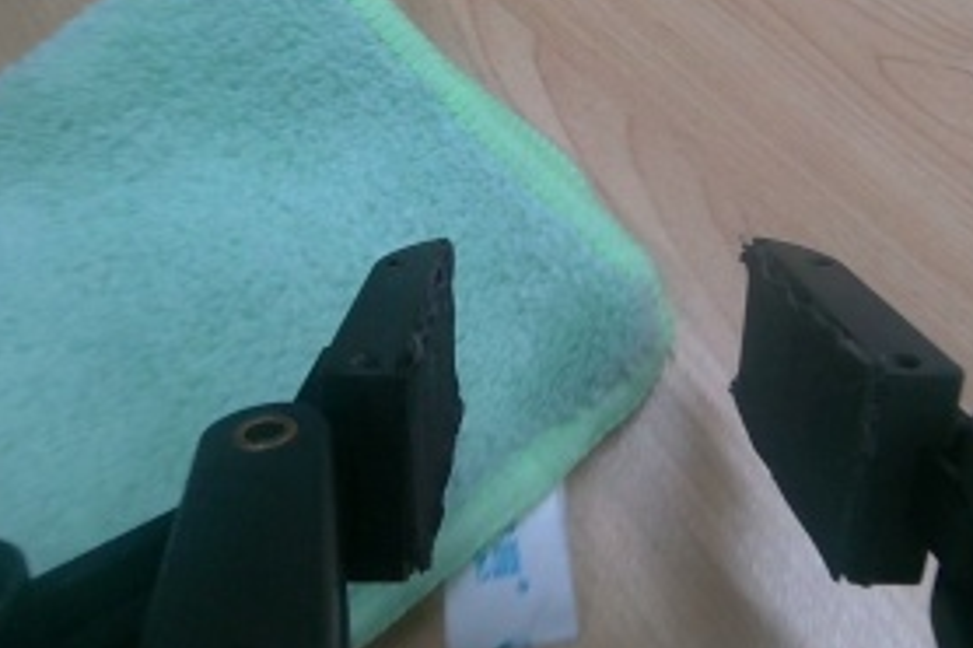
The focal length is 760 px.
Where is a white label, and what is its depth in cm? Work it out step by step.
Location: (512, 586)
Opposite edges: (452, 578), (567, 566)
Size in pixels = √((567 − 452)² + (578 − 566)²) = 116 px
Real size ≈ 1.9 cm
Depth = focal length × real size / size in pixels = 760 × 1.9 / 116 = 12.4 cm
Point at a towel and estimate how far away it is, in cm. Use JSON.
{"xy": [141, 292], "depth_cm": 13.1}
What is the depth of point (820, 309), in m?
0.081
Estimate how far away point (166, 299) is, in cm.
13.0
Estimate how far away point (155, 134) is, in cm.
15.3
